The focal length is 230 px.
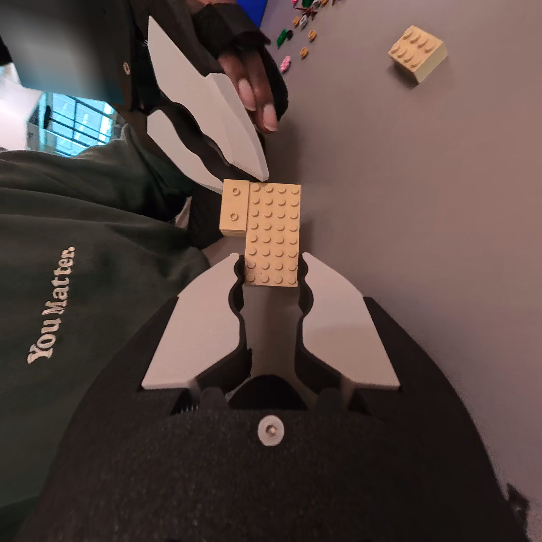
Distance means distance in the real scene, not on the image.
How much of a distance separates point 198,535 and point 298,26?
395 mm

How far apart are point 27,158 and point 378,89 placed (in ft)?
1.370

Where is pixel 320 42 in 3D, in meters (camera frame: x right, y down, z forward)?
(0.048, -0.221, 0.221)

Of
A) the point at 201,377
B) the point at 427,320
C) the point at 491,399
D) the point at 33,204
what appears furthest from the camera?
the point at 33,204

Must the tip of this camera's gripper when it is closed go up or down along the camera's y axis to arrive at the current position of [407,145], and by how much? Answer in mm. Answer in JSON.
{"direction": "up", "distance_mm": 66}

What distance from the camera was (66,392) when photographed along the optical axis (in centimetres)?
19.3

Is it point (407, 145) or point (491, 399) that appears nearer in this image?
point (491, 399)

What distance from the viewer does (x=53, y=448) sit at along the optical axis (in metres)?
0.176

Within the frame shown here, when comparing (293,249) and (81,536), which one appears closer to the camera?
(81,536)

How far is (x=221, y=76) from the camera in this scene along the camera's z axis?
0.116m

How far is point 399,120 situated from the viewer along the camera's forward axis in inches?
5.59

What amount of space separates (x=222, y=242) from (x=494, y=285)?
0.865 feet

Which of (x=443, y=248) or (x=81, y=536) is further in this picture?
(x=443, y=248)

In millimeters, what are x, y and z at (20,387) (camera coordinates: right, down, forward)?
(-202, 94, 183)

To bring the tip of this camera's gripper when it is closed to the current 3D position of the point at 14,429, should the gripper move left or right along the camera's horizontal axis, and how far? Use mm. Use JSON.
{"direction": "left", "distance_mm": 194}

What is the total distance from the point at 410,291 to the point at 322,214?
0.085 meters

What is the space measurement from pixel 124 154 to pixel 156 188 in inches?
2.46

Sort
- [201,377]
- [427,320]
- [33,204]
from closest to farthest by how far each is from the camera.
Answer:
[201,377] → [427,320] → [33,204]

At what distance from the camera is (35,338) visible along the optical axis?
20.1cm

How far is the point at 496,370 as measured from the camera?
0.293ft

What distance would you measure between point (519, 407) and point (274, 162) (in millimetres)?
245

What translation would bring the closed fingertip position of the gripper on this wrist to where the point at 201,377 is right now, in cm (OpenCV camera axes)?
(-2.0, 3.8, -8.0)

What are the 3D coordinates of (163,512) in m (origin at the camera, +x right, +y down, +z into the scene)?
(-0.019, 0.042, 0.039)

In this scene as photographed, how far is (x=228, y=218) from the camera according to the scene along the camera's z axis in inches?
5.44

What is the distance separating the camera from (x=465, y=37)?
12.2 cm

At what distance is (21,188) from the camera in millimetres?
275

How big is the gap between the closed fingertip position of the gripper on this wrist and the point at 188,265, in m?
0.190
